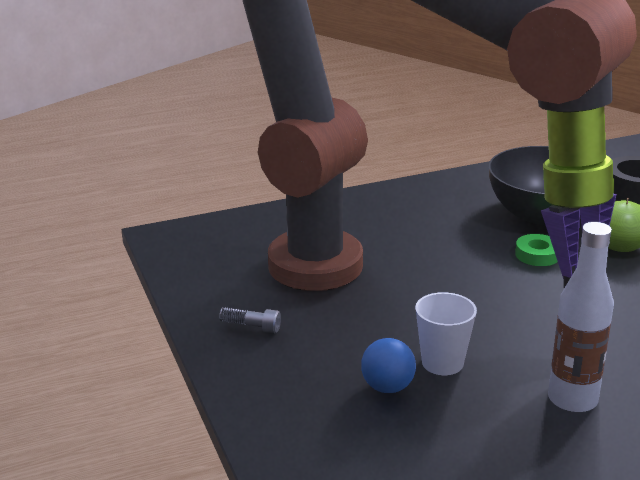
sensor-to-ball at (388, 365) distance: 113 centimetres
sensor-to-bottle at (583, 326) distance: 107 centimetres
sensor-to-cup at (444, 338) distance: 116 centimetres
